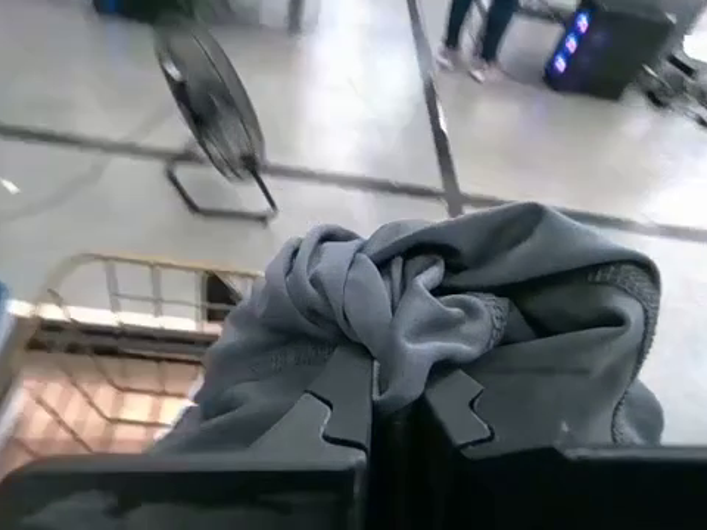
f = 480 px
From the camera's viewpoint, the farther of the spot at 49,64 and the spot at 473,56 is the spot at 473,56.
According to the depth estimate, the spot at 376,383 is 8 cm from the camera.
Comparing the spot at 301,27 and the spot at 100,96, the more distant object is the spot at 301,27.
